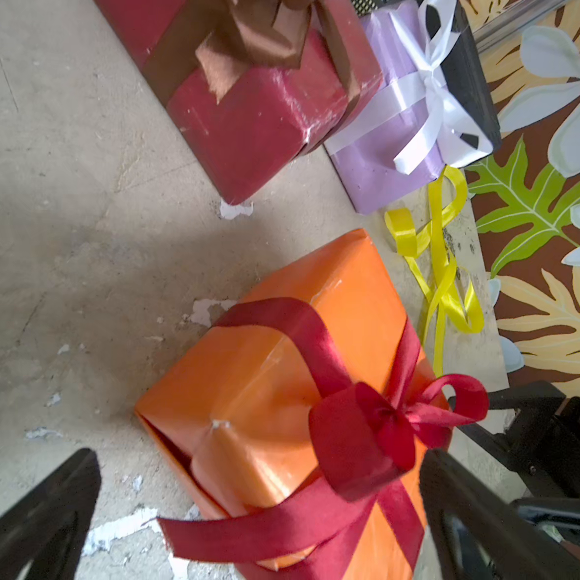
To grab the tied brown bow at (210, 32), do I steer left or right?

Left.

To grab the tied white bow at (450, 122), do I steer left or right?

Right.

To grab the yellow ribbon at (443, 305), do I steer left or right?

Right.

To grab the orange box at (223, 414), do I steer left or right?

Left.

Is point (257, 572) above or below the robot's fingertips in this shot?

Below.

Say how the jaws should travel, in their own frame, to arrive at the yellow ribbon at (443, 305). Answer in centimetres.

Right 23.0 centimetres, down 13.1 centimetres, forward 30.6 centimetres.

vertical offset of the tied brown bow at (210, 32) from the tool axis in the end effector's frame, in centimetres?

Up 11.6 centimetres.

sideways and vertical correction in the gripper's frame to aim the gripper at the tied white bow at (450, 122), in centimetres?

Right 15.8 centimetres, up 7.4 centimetres.

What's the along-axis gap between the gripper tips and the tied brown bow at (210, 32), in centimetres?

About 12.8 centimetres.

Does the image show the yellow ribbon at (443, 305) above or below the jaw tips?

Above.

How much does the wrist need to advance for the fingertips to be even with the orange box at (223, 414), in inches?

About 0.6 inches.

